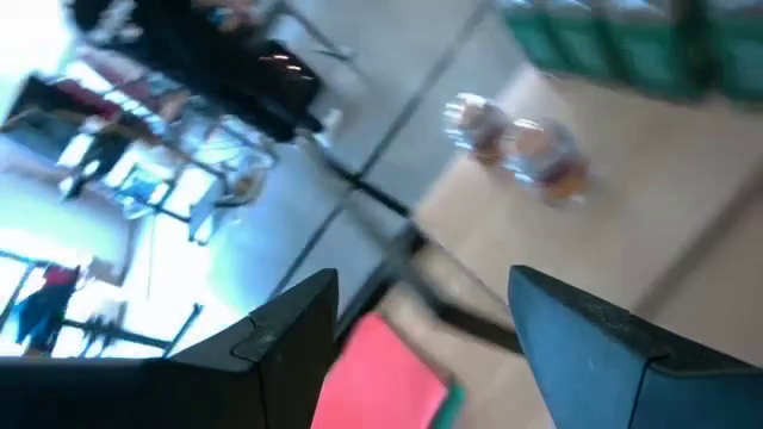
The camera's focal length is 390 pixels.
Is it true that advancing the gripper 4 inches would make its fingertips overshoot the green-labelled jar at pixel 594,66?
A: No
B: Yes
=> A
Is it more than 10 inches in a straight line from the gripper's fingertips to the green-lidded jar at pixel 658,29?
A: Yes
B: No
=> B
State whether the fingertips appear to the right or left of the green-labelled jar at pixel 594,66 in the image.
A: left
B: right
=> A
